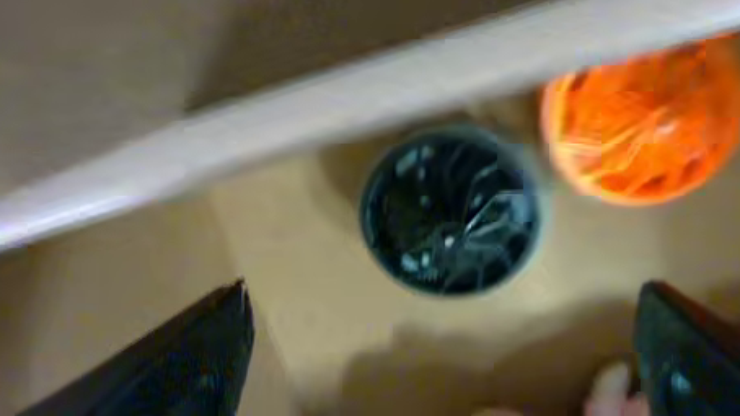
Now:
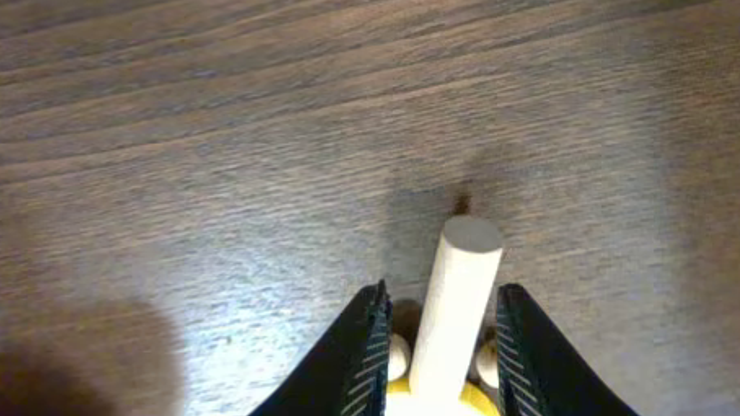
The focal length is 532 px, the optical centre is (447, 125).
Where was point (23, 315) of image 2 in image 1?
out of view
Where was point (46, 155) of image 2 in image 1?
out of view
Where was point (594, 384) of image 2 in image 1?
on the gripper
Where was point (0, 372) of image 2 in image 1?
out of view
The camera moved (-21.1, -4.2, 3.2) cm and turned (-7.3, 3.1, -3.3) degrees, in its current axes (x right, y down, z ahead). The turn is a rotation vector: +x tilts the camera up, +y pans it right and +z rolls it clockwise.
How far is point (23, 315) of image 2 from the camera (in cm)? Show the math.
In image 1: out of view, so can't triangulate
Depth ≈ 15.1 cm
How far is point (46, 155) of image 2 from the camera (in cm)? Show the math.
In image 1: out of view, so can't triangulate
Depth ≈ 13.4 cm
